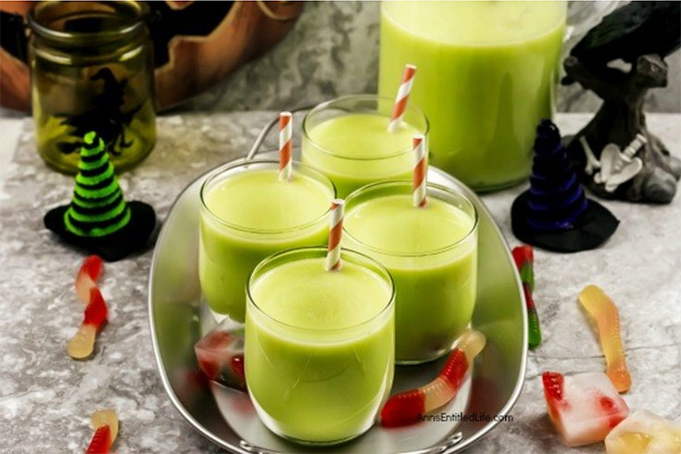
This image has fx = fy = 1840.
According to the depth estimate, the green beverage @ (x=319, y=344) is 95.9cm from the camera.
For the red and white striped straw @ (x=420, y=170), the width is 0.8cm.
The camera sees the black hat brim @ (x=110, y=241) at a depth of 118.6cm.
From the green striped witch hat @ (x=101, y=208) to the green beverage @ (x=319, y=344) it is 27.5cm.
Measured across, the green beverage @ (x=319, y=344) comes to 7.9cm.
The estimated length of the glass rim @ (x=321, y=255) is 8.0cm.
